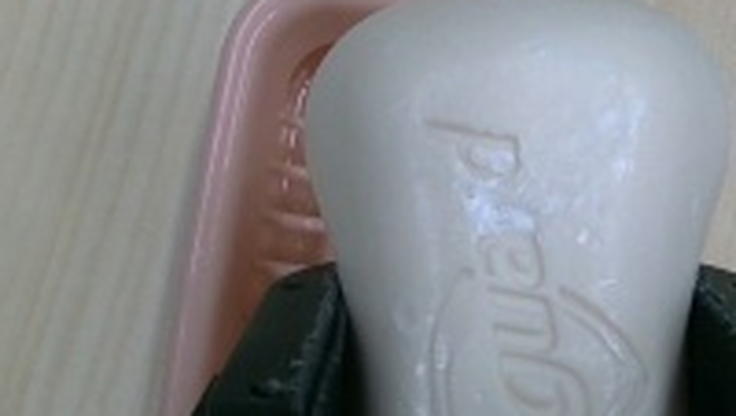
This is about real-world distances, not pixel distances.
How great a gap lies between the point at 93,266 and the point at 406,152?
123 millimetres

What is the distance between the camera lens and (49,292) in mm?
183

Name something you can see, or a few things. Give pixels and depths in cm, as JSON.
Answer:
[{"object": "pink soap dish", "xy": [230, 182], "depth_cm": 15.1}]

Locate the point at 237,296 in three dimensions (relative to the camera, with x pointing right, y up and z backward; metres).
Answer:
(-0.024, -0.017, -0.151)

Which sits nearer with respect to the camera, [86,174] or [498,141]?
[498,141]

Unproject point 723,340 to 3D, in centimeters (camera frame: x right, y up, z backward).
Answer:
(3.5, -1.3, -7.5)

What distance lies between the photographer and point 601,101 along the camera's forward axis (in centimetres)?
7.8

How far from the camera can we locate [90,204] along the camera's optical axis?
186 mm

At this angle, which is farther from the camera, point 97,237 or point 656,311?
point 97,237

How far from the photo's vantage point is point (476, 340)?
73 millimetres

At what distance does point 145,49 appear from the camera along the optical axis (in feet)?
0.627

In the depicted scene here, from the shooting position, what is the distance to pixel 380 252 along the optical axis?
0.079 meters

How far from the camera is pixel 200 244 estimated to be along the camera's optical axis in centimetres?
14.9

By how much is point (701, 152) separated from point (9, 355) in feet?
0.513

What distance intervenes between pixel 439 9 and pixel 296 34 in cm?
7.6

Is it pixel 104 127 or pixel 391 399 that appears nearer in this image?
pixel 391 399

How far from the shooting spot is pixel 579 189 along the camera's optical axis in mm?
75
